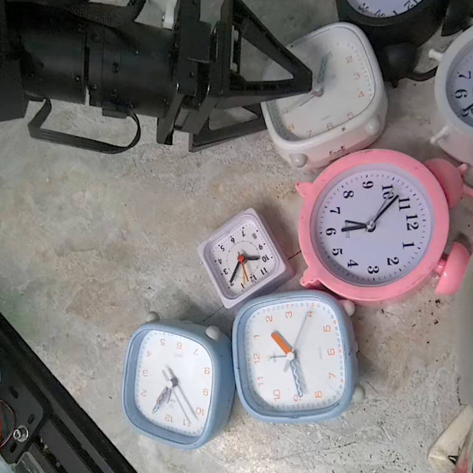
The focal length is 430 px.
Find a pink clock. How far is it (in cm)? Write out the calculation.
Pixel: (373, 214)
Edges: (387, 150), (395, 298)
Apparent span = √((395 − 387)² + (298 − 150)²) = 148 px
Actual span ≈ 10.2 cm
Depth = focal length × actual span / apparent span = 430 × 10.2 / 148 = 29.6 cm
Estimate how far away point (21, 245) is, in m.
0.48
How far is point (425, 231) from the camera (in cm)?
31.0
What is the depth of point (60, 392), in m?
0.45
